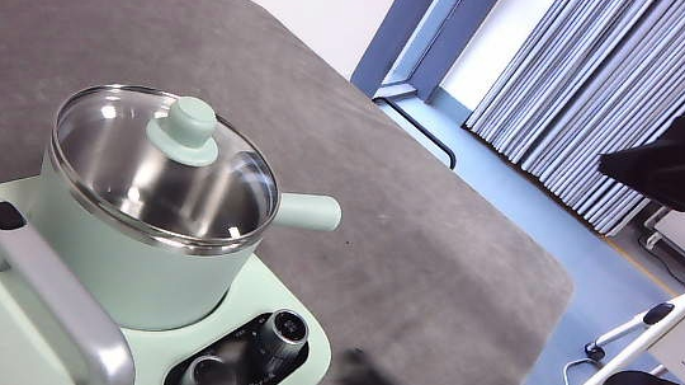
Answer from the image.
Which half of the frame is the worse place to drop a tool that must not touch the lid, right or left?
Left.

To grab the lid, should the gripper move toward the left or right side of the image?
Left.

